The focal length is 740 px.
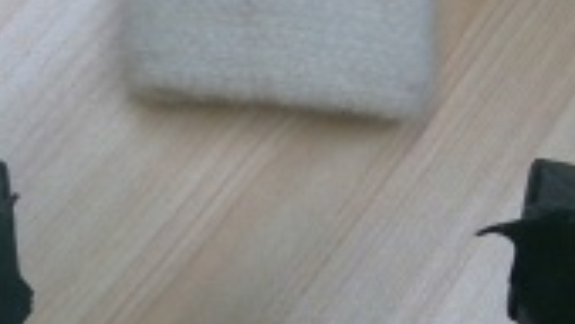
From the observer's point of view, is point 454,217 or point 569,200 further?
point 454,217

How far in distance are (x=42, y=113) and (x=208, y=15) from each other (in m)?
0.046

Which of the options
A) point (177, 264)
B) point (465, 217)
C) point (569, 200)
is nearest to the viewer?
point (569, 200)

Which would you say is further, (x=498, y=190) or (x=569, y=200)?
(x=498, y=190)

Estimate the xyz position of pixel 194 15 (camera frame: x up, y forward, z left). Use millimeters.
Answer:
(34, 171, 22)

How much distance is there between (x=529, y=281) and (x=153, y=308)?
0.086m

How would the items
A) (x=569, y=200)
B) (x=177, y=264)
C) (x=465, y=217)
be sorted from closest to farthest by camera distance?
(x=569, y=200) < (x=177, y=264) < (x=465, y=217)

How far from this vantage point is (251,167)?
17.8 cm

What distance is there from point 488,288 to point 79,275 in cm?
9.8

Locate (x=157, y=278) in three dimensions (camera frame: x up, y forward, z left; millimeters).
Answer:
(-27, 164, 30)

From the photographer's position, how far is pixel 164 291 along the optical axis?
0.163 meters

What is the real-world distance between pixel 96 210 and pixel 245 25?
0.181 feet

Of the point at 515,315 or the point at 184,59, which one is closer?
the point at 515,315

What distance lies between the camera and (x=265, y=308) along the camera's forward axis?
16.7 centimetres

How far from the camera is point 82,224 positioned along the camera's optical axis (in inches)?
6.48

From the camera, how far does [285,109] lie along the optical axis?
18.6cm

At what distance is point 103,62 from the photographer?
180mm

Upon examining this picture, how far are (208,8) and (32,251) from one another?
0.225 feet

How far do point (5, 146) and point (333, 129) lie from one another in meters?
0.080

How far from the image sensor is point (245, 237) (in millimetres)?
172

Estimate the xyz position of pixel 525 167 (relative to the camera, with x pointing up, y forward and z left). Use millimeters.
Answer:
(-2, 195, -60)

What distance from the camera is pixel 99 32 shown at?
18.2 cm

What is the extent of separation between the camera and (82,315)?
0.158m
